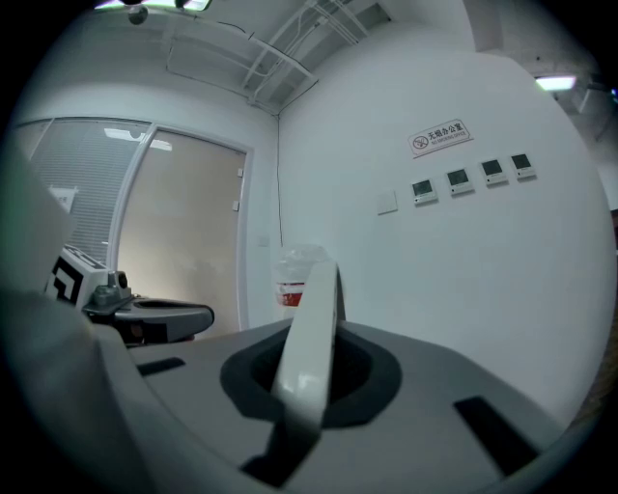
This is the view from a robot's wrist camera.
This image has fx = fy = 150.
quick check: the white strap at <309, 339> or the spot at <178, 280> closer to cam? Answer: The white strap at <309, 339>.
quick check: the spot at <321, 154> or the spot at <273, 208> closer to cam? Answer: The spot at <321, 154>.
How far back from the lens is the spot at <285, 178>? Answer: About 3.9 feet.
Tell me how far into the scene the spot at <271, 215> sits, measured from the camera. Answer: About 4.2 feet.
